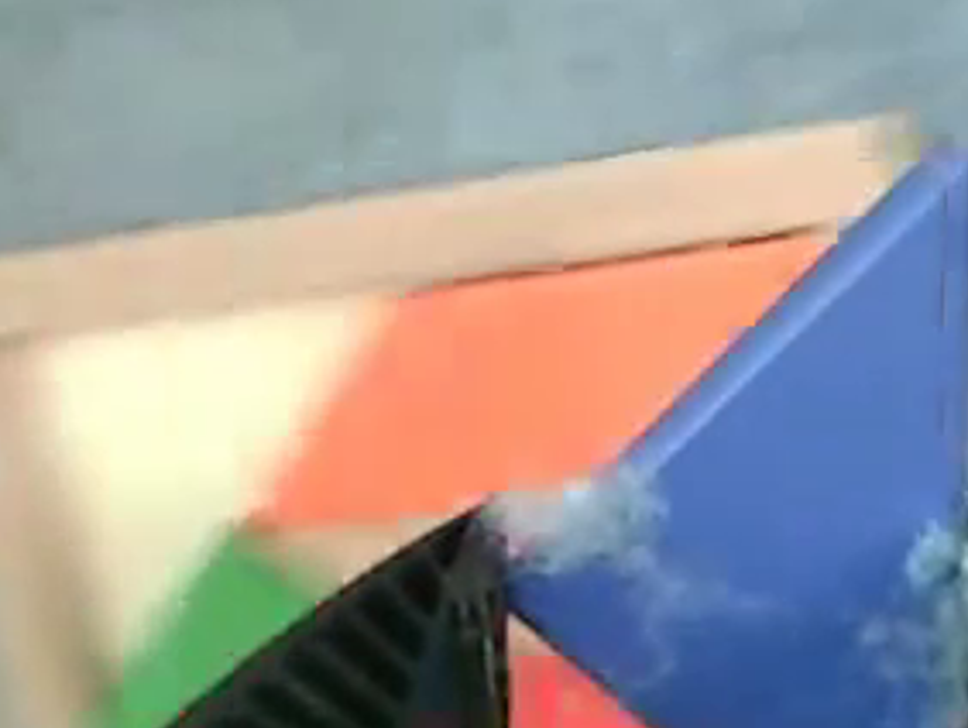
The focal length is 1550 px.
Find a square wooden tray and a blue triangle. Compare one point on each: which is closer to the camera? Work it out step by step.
Square wooden tray: pixel (375, 235), depth: about 17.3 cm
Blue triangle: pixel (794, 482), depth: about 12.1 cm
Comparison: 12.1 < 17.3
Answer: blue triangle
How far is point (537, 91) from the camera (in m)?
0.175
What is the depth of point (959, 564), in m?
0.119
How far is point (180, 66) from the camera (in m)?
0.180
